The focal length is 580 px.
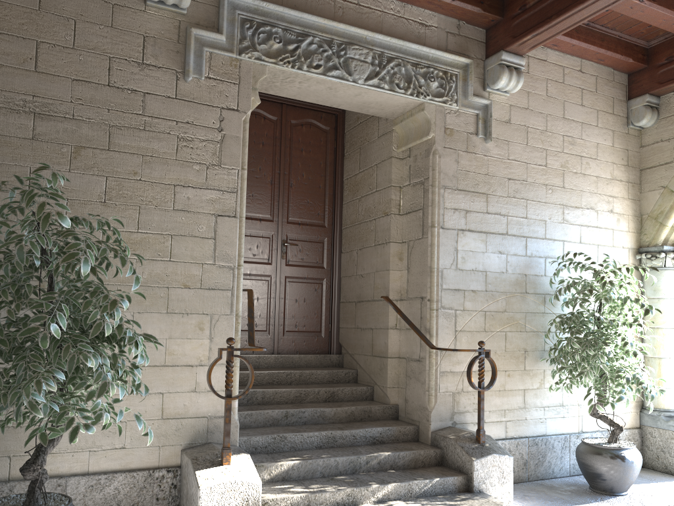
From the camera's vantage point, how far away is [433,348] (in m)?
3.68

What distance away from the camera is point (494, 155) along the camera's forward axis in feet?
13.4

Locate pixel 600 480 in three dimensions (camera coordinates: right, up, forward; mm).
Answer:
(1706, -1296, 3774)

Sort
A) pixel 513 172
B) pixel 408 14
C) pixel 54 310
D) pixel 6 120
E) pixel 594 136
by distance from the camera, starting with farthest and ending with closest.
pixel 594 136 > pixel 513 172 > pixel 408 14 > pixel 6 120 > pixel 54 310

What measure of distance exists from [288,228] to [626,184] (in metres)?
2.75

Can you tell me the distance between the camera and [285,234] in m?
4.65

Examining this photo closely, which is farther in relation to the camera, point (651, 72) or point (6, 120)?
point (651, 72)

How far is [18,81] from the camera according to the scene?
2.80 meters

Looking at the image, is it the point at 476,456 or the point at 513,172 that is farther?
the point at 513,172

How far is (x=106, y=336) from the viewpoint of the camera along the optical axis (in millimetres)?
2162

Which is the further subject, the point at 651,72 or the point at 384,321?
the point at 651,72

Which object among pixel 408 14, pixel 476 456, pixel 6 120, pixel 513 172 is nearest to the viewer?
pixel 6 120

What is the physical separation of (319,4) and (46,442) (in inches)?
112

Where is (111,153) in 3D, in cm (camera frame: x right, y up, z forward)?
(-115, 65, 297)

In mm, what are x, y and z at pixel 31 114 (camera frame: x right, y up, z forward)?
(-1475, 799, 2813)

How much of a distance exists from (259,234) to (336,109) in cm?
128

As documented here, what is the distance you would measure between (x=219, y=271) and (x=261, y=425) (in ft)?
3.52

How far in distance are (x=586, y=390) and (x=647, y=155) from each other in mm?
1980

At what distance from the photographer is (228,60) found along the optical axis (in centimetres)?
327

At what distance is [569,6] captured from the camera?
345 centimetres

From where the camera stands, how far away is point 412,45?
12.4 feet

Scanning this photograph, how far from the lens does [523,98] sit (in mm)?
4248

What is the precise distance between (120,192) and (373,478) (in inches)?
80.8
